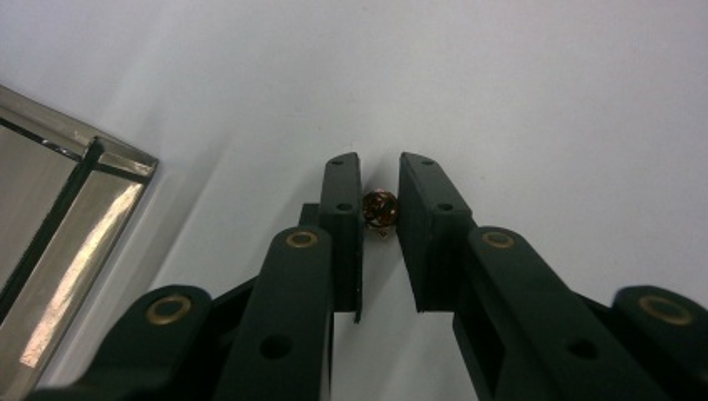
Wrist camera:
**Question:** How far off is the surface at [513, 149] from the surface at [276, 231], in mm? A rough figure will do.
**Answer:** roughly 79 millimeters

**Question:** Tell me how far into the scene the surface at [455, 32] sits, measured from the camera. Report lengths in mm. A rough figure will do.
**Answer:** roughly 119 millimeters

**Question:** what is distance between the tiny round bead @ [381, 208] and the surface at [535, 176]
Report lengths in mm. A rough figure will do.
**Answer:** roughly 53 millimeters

